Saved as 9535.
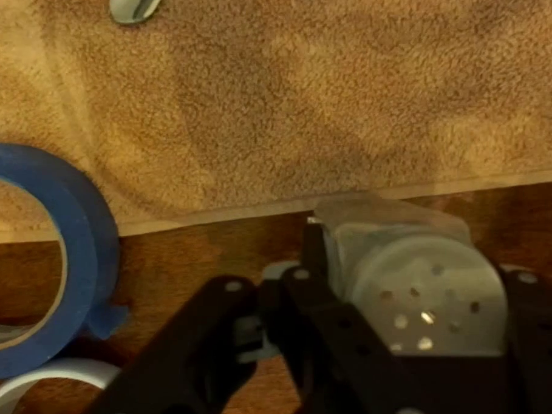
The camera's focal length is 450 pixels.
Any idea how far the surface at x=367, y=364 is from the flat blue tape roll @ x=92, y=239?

15.4cm.

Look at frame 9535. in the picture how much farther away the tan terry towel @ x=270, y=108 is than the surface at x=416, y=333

9.4cm.

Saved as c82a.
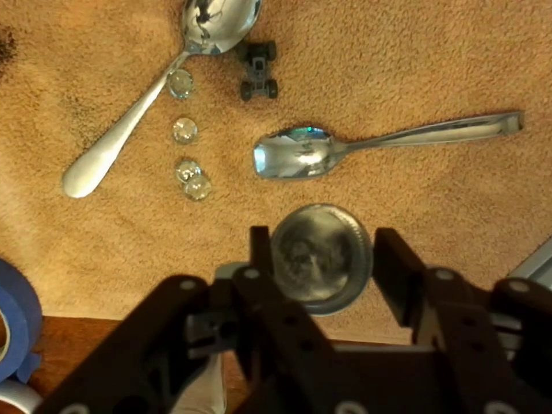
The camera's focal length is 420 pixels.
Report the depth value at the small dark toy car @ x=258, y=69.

28.2cm.

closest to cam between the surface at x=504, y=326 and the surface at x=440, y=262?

The surface at x=504, y=326.

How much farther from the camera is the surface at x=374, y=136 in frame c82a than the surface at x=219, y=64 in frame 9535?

10.1cm.

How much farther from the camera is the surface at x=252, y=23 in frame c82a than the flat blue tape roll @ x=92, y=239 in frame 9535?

6.8cm.

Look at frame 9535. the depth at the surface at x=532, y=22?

20.9cm.

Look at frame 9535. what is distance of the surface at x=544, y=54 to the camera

21.0cm.

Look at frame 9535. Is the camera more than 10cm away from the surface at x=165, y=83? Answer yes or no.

Yes.

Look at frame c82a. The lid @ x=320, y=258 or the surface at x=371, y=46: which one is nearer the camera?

The lid @ x=320, y=258.

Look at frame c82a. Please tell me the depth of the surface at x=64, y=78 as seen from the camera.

27.4cm.

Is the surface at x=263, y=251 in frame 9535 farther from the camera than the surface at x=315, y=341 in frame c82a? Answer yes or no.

Yes.

